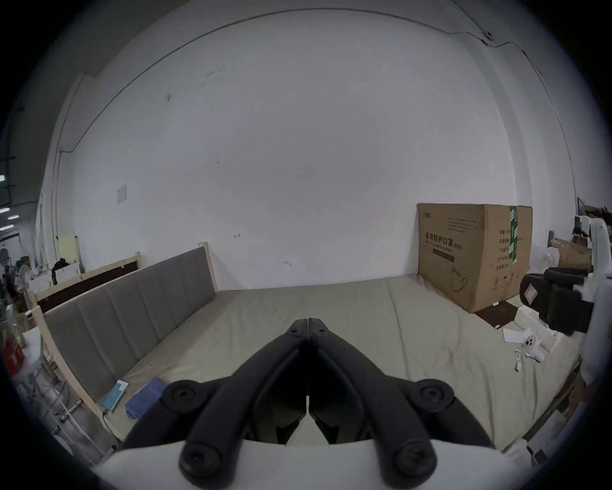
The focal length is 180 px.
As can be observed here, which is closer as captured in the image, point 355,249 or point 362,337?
point 362,337

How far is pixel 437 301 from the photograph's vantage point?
750 mm

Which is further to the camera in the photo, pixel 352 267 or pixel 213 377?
pixel 352 267

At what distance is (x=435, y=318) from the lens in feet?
2.06

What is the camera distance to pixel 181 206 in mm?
1183

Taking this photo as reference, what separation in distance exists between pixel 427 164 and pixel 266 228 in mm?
1213

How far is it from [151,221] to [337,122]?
170.4 centimetres

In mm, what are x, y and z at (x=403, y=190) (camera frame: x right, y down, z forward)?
(651, -372, 1067)

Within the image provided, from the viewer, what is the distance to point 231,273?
4.110ft

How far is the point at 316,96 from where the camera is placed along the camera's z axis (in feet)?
3.18

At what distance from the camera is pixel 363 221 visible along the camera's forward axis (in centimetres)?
112.7

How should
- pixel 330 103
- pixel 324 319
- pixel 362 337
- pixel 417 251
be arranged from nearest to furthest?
1. pixel 362 337
2. pixel 324 319
3. pixel 330 103
4. pixel 417 251

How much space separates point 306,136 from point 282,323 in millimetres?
1110

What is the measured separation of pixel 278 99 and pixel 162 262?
1.27 meters

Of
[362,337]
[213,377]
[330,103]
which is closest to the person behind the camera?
[213,377]

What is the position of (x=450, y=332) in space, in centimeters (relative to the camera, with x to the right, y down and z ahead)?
(57.0, 34.4, 51.5)

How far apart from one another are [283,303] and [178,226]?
1033 mm

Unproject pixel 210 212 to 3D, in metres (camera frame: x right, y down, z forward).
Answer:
(-0.689, -0.241, 1.177)

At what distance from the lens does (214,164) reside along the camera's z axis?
1.11 m

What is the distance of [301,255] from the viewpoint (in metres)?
1.19

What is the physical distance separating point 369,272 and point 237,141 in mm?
1294

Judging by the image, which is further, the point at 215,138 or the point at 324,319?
the point at 215,138

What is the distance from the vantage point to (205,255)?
117.1 centimetres
